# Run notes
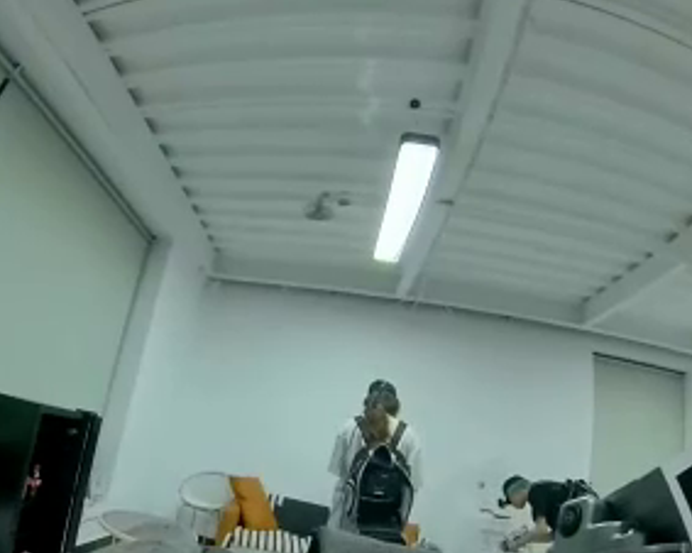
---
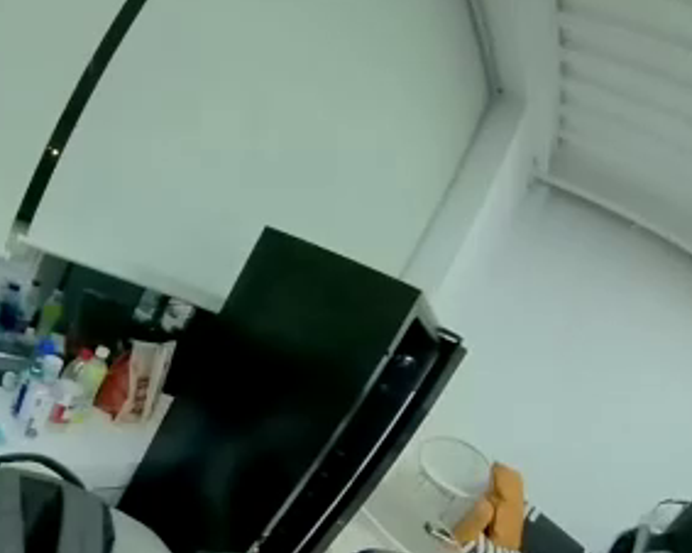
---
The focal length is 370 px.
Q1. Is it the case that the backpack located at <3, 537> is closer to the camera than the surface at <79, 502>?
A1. Yes.

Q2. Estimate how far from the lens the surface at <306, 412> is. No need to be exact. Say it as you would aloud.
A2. Sixty-one centimetres.

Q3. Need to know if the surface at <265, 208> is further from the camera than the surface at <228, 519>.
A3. Yes.

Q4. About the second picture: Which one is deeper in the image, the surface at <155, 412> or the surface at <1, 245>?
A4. The surface at <155, 412>.

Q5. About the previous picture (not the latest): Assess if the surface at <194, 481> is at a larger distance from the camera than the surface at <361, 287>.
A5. No.

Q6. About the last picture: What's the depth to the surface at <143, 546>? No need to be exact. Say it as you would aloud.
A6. Fifty-two centimetres.

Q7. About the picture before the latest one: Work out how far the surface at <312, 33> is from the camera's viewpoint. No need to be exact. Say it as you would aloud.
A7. One hundred seventy-four centimetres.

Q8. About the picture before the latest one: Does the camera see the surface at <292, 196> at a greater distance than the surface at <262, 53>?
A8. Yes.

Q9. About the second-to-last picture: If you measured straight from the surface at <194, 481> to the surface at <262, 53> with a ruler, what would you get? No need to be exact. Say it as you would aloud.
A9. Three hundred twenty-eight centimetres.

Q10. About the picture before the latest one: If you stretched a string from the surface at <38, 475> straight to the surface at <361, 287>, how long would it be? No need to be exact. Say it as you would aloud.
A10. Three hundred fifteen centimetres.

